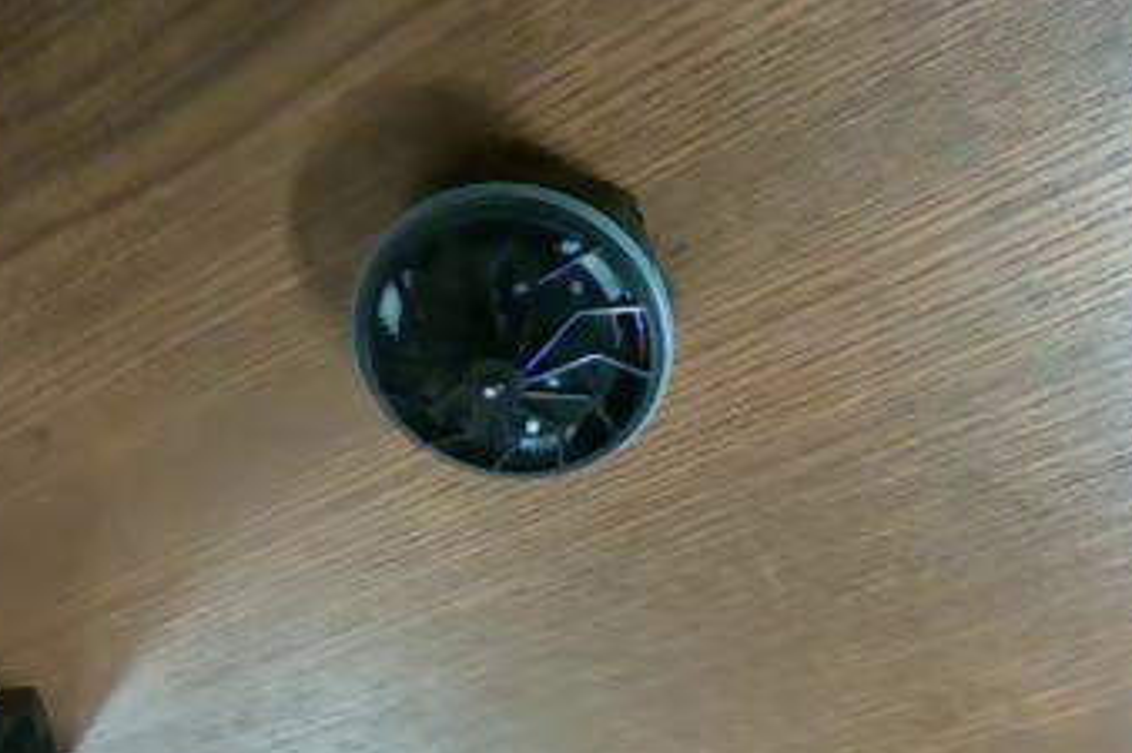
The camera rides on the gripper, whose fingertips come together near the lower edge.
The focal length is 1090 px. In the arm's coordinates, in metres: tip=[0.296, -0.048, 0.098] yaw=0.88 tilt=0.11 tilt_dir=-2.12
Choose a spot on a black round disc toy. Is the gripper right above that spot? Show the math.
Black round disc toy: at (514, 306)
Going straight down, the gripper lands at: (644, 340)
Error right in the picture ≈ -0.020 m
Error up in the picture ≈ 0.005 m
Picture right, in the arm's axes = (cos(yaw), sin(yaw)) = (cos(0.88), sin(0.88)) = (0.637, 0.771)
Picture up, in the arm's axes = (-sin(yaw), cos(yaw)) = (-0.771, 0.637)
Move = error right * picture right + error up * picture up = -0.020 * (0.637, 0.771) + 0.005 * (-0.771, 0.637) = (-0.017, -0.012) m
Goal = tip + move = (0.296, -0.048) + (-0.017, -0.012) = (0.279, -0.060) m
Distance to move = sqrt((-0.017)^2 + (-0.012)^2) = 0.021 m
Lined up (within 0.02 m)? 0.021 >= 0.02, so no
